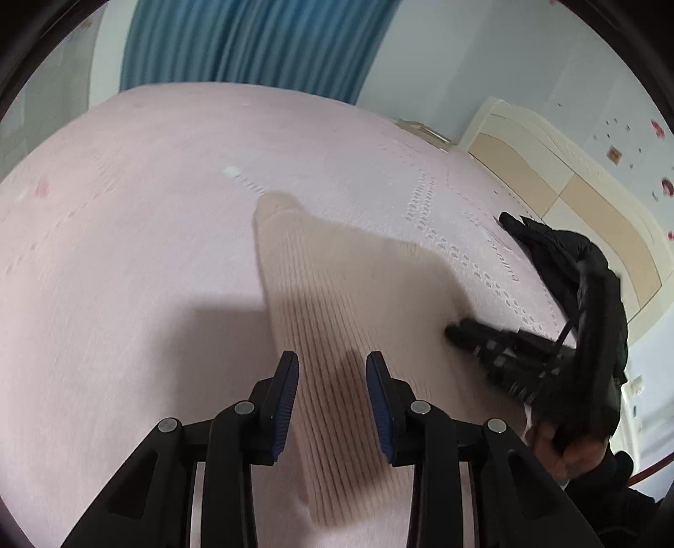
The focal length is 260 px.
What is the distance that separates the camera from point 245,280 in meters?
0.23

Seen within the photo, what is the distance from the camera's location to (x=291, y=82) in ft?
4.66

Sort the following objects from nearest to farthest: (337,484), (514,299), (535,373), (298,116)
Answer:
(337,484)
(535,373)
(514,299)
(298,116)

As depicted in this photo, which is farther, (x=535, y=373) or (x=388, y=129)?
(x=388, y=129)

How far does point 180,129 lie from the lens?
1.339ft

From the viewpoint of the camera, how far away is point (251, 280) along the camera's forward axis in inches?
9.09

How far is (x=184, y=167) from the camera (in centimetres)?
31.8

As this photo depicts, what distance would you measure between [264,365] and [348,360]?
66mm

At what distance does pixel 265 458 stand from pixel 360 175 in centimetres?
50.4

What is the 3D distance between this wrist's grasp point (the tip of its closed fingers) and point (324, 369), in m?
0.03

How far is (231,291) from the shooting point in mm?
217

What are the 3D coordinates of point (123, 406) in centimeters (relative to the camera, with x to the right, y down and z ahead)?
(-14.6, 7.9, 12.3)

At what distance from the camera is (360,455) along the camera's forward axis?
0.12 meters

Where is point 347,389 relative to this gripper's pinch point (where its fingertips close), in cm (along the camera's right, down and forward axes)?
(0.9, 2.5, 2.0)

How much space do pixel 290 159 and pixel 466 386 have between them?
0.45 metres

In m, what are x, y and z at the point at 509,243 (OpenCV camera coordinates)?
(0.490, -0.136, 0.589)

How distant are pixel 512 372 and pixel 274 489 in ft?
0.58

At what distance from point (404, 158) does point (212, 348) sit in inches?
29.77

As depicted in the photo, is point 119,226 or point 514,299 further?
point 514,299

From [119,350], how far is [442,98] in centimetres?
264.0

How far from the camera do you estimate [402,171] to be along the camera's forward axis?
0.59m

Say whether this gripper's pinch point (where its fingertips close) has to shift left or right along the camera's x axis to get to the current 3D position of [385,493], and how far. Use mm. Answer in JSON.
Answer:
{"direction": "right", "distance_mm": 31}

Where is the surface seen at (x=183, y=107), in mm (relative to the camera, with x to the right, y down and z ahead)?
(-442, -545, 522)

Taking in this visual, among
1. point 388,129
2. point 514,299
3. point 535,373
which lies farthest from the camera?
point 388,129

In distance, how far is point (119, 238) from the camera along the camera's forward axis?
0.20 metres

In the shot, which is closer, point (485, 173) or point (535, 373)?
point (535, 373)

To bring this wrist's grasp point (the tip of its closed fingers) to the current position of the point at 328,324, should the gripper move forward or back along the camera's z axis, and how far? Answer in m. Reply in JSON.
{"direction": "forward", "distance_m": 0.050}
